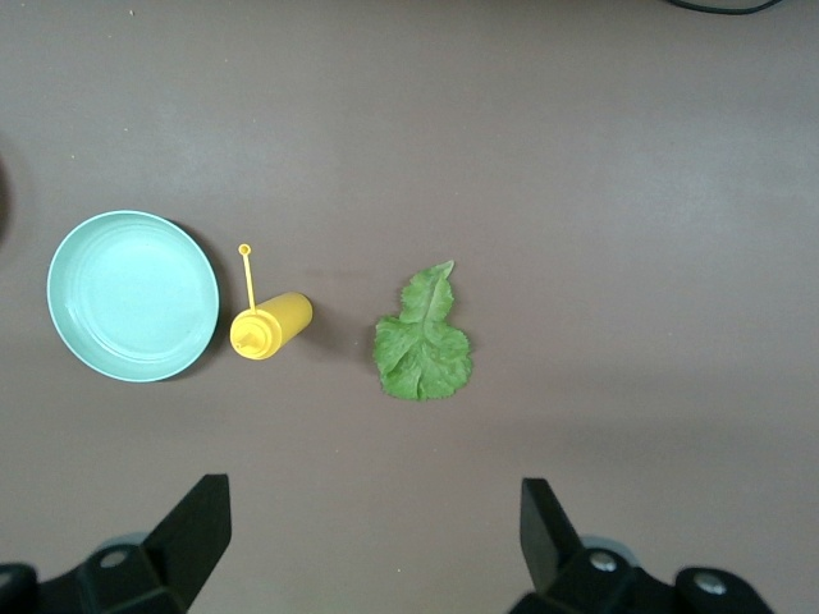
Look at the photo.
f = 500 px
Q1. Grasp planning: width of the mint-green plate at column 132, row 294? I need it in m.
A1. About 0.200 meters across.

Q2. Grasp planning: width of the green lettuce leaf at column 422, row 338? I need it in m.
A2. About 0.099 meters across.

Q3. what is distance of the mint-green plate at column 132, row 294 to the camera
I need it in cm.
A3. It's about 58.5 centimeters away.

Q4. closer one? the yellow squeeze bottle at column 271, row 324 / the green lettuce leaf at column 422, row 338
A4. The nearer one is the yellow squeeze bottle.

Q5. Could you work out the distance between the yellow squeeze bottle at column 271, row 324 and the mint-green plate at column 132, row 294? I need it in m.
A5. roughly 0.249 meters

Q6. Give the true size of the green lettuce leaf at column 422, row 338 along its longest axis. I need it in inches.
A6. It comes to about 5.6 inches.

